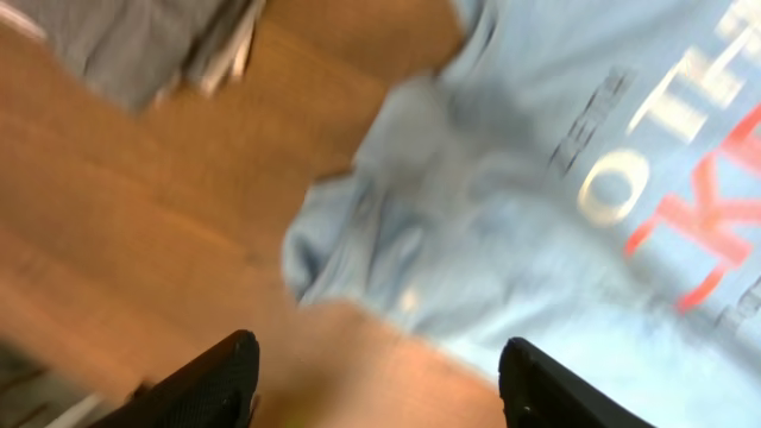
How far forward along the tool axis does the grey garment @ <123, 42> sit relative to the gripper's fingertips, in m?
0.134 m

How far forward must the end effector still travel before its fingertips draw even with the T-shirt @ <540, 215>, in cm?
14.7 cm

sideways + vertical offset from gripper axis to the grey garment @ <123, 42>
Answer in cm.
12.6 cm to the left; 6.6 cm up

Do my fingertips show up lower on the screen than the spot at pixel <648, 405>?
no

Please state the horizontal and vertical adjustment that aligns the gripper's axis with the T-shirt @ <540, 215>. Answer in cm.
9.9 cm to the right; 3.4 cm down

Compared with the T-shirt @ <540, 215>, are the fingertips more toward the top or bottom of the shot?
bottom

